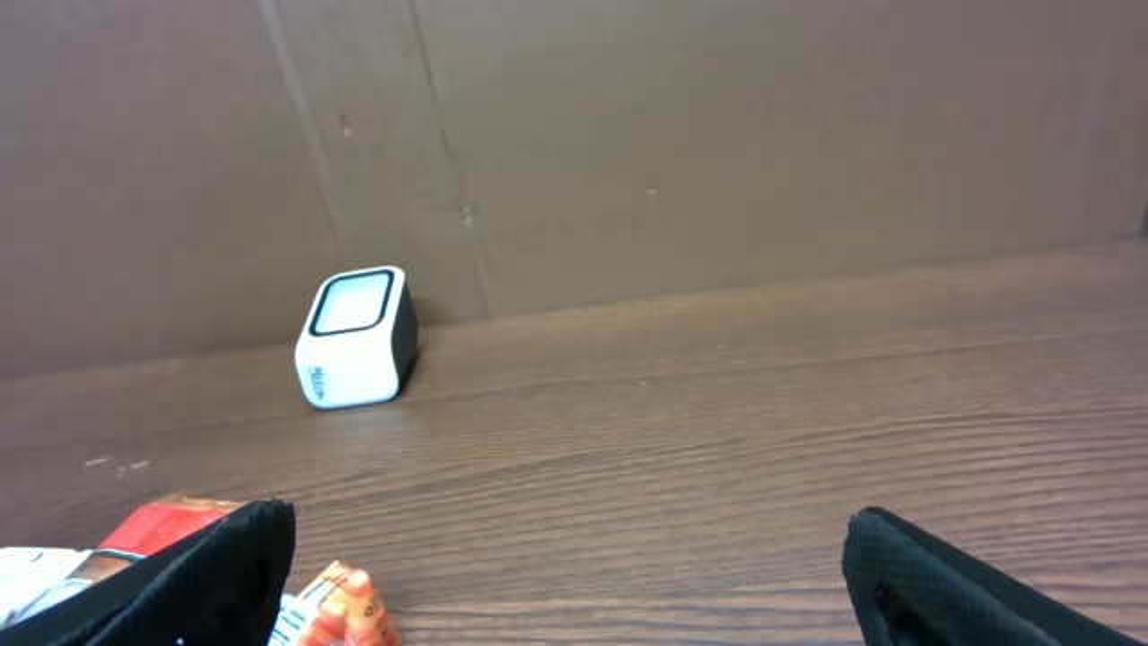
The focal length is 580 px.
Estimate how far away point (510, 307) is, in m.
0.66
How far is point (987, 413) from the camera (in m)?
0.38
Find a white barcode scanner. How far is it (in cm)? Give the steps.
Location: (356, 347)
Opposite edges: (297, 345), (416, 329)
Size in the image = √((416 − 297)² + (345 − 329)²) = 120 px
True size ≈ 11.0 cm
Distance from the camera = focal length × true size ÷ size in the image = 580 × 11.0 ÷ 120 = 53.2 cm
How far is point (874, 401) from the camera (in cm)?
41.0
